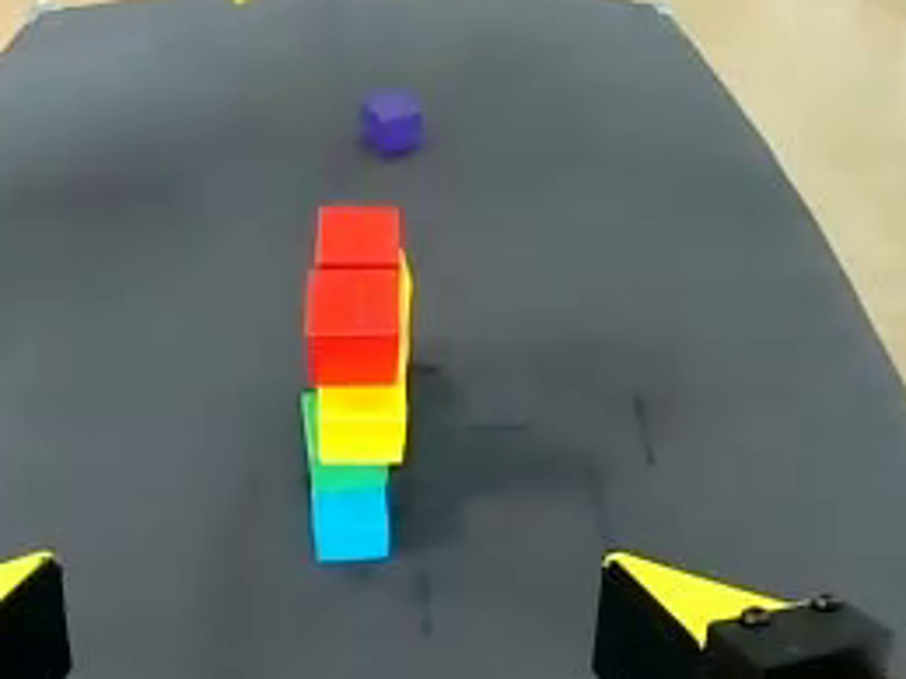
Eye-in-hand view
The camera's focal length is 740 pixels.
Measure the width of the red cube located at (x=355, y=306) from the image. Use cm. 3.0
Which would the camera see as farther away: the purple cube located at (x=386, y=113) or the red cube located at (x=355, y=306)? purple cube
